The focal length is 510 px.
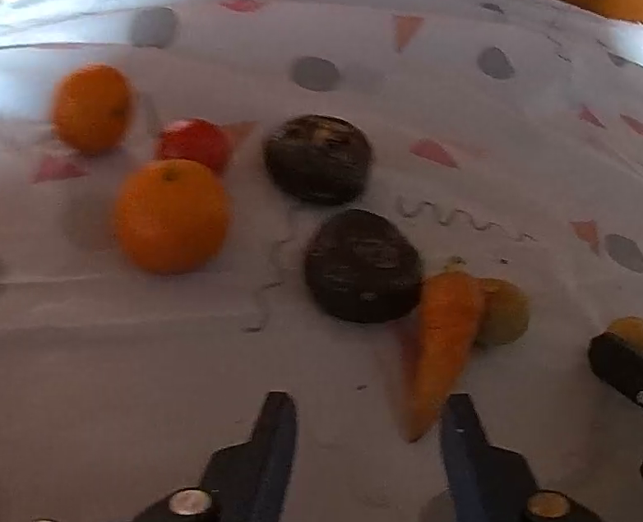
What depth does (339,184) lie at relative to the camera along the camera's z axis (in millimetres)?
209

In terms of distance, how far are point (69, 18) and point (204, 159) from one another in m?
0.178

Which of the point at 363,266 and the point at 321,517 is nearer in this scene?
the point at 321,517

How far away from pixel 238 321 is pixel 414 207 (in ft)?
0.334

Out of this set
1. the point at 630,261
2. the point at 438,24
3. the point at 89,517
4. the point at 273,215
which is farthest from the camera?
the point at 438,24

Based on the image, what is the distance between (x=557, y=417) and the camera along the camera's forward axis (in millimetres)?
168

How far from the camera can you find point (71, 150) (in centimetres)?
20.3

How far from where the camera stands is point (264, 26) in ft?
0.920

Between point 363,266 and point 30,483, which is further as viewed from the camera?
point 363,266

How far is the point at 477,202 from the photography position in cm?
23.9

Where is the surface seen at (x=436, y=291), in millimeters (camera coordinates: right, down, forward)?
(38, 10, 166)

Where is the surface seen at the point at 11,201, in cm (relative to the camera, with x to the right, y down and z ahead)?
(-12.8, -2.5, 17.9)

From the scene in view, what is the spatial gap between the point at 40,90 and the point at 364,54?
0.636 feet

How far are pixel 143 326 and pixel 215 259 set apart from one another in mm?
39

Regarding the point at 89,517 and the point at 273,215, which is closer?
the point at 89,517

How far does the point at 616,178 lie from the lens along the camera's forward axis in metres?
0.289

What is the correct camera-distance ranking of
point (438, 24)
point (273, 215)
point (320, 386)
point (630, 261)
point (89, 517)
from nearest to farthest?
point (89, 517) → point (320, 386) → point (273, 215) → point (630, 261) → point (438, 24)

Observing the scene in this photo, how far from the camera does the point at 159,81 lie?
0.248m

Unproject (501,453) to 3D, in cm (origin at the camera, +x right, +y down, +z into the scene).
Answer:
(3.5, 3.8, 8.9)

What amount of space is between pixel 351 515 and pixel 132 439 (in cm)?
6.7

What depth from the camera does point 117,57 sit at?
25.2 centimetres

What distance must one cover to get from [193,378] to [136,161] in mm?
105

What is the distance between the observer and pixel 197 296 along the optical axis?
0.172 meters
